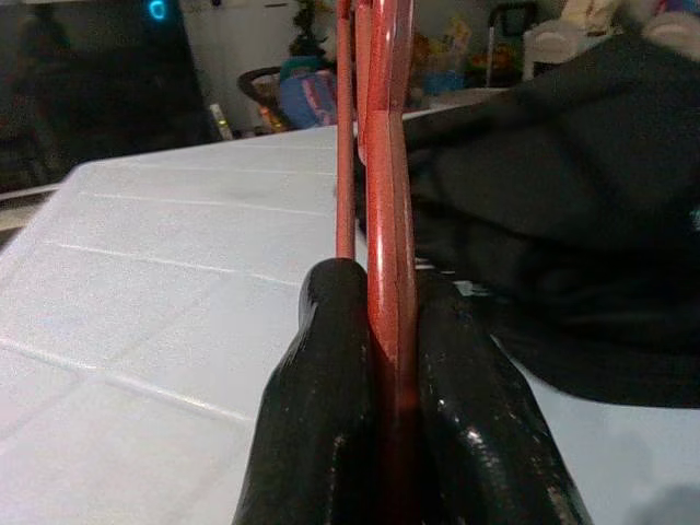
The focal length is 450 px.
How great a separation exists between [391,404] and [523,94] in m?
0.238

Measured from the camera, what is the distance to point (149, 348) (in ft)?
0.901

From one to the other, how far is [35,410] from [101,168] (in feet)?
1.583

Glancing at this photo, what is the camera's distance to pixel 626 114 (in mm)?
208

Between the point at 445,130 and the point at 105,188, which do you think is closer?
the point at 445,130

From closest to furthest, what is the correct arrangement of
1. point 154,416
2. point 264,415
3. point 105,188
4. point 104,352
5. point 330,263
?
point 264,415 → point 330,263 → point 154,416 → point 104,352 → point 105,188

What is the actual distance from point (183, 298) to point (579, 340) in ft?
0.836

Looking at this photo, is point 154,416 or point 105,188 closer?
point 154,416

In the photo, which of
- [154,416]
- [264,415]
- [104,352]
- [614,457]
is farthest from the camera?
[104,352]

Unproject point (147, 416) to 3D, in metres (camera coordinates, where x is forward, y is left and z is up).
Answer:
(0.227, 0.106, -0.080)

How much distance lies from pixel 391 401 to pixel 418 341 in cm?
1.1

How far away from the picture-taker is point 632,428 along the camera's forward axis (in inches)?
7.75

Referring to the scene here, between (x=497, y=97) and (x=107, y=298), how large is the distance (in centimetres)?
30.4

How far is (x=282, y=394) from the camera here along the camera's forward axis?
0.061m

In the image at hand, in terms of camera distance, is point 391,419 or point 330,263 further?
point 330,263

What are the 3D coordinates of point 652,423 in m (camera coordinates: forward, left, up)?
(0.198, -0.132, -0.073)

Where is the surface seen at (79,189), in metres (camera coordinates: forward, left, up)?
(0.556, 0.346, 0.088)

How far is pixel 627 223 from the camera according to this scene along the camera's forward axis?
0.635ft

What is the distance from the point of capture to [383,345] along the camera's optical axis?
7.1 cm

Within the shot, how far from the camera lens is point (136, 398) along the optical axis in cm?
23.9

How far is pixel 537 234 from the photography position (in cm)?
21.6

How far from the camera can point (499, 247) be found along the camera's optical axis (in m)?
0.232

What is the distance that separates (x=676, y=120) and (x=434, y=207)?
125 millimetres
